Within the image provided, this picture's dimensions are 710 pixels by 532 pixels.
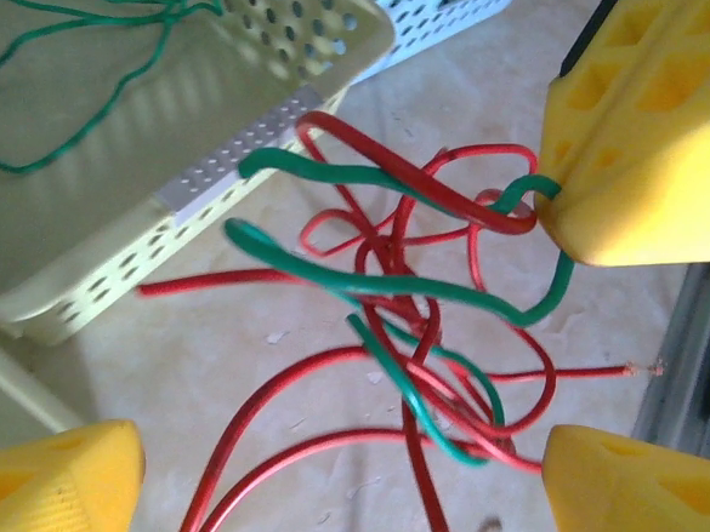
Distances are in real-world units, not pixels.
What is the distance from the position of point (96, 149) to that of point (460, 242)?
0.681ft

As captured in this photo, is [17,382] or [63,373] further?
[63,373]

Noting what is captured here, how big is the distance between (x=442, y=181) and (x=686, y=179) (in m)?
0.237

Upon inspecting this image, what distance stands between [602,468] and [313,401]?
167 mm

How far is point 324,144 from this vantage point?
0.288 metres

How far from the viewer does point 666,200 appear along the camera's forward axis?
0.077 m

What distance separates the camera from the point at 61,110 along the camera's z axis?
0.784 feet

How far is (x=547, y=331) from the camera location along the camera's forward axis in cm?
28.8

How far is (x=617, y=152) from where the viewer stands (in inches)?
3.22

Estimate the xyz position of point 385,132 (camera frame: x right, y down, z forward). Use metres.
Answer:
(0.019, -0.085, 0.307)

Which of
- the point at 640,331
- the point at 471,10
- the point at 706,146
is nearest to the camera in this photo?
the point at 706,146

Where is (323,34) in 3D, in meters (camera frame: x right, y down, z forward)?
(-0.016, -0.120, 0.248)

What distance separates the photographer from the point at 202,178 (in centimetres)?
16.3

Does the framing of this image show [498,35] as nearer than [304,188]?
No

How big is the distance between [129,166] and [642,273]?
0.331 m

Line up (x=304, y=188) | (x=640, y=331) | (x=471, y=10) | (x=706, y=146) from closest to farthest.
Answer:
1. (x=706, y=146)
2. (x=304, y=188)
3. (x=640, y=331)
4. (x=471, y=10)

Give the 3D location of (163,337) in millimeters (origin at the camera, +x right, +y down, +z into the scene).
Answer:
(-89, 33, 217)

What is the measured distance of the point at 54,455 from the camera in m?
0.074

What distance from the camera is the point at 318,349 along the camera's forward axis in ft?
0.784

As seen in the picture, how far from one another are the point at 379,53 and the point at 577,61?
0.128 metres

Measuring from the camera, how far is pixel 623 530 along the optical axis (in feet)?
0.231

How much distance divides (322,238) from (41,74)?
6.68 inches

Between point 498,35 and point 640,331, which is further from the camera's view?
point 498,35
